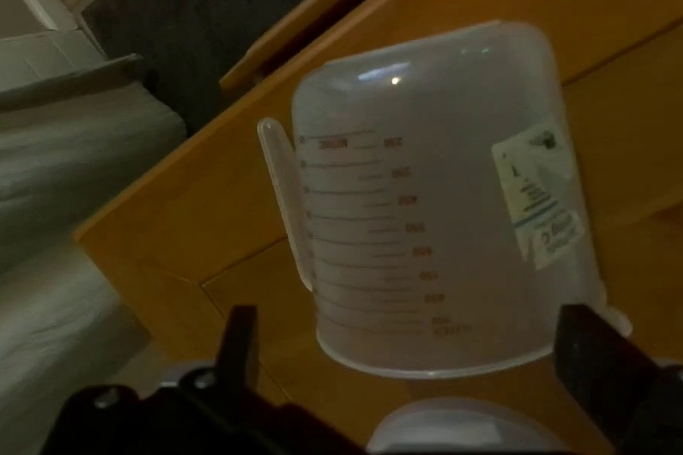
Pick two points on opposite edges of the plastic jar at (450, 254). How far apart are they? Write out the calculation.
Physical size ≈ 12.8 cm
Edge pixels: (392, 46), (484, 374)
Apparent size = sqrt((484 - 392)^2 + (374 - 46)^2) = 341 px
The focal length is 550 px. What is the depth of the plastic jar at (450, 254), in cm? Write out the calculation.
Distance = focal length * physical size / apparent size = 550 * 12.8 / 341 = 20.6 cm
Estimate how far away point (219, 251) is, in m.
0.395
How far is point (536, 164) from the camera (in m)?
0.200
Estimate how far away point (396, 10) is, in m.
0.276
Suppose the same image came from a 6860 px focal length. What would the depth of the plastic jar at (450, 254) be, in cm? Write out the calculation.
Distance = focal length * physical size / apparent size = 6860 * 12.8 / 341 = 257.5 cm
